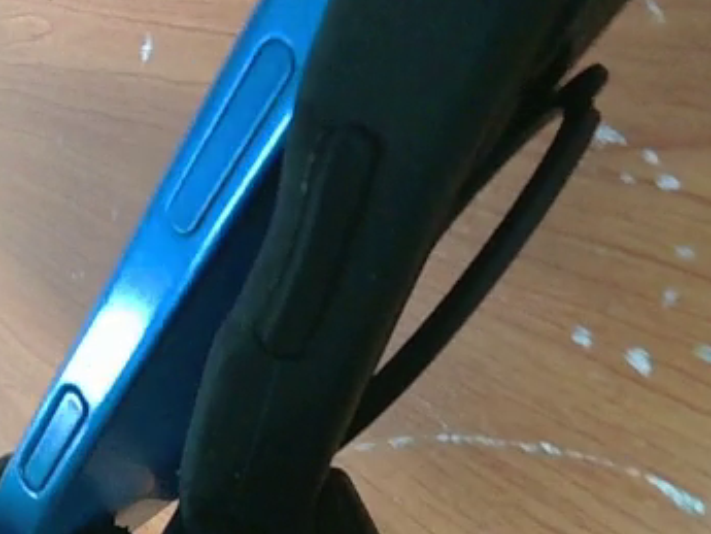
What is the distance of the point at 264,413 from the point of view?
2.58 inches

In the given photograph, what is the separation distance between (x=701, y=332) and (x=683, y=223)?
0.064 ft

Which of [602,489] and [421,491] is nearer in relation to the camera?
[602,489]

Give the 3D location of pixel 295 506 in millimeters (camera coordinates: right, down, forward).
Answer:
(-5, 21, 71)

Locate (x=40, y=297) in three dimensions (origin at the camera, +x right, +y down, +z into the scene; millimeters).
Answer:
(-160, 16, 396)

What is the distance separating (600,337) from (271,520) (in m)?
0.108

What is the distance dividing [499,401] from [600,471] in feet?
0.086

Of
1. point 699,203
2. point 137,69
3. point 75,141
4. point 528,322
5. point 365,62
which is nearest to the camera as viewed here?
point 365,62

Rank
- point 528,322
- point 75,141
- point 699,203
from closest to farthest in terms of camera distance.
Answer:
point 699,203 < point 528,322 < point 75,141

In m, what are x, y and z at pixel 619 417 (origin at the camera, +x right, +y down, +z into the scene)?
(0.050, 0.029, 0.163)

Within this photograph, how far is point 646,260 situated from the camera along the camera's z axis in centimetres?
15.6

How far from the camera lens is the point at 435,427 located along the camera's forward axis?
0.199 metres

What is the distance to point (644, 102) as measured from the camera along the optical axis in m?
0.154

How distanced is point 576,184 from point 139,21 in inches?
7.85

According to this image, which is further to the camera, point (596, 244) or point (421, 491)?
point (421, 491)

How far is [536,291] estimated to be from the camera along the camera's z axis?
0.574 ft

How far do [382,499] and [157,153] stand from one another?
0.501 feet

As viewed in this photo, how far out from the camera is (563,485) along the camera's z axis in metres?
0.174

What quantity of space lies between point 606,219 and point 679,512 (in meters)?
0.055

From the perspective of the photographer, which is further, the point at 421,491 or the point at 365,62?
the point at 421,491

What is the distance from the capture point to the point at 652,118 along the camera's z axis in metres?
0.153

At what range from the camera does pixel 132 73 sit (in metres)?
0.305

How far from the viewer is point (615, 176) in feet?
0.522
